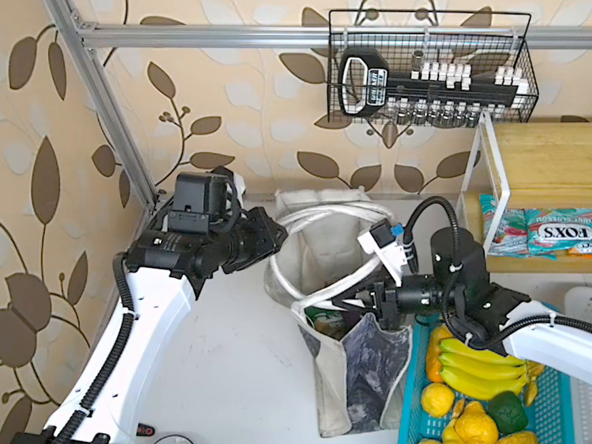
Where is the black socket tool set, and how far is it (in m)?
(421, 92), 0.867 m
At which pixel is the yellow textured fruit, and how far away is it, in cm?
(472, 422), 82.1 cm
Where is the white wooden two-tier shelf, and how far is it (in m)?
(571, 165), 0.811 m
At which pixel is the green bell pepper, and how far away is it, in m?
(507, 408), 0.833 m
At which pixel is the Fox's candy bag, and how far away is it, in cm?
(550, 233), 88.5 cm
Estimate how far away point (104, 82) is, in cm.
101.3
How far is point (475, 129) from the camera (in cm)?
90.8
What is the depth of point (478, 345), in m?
0.645
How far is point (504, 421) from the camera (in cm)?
82.9
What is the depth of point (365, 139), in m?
1.139
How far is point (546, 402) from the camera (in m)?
0.848
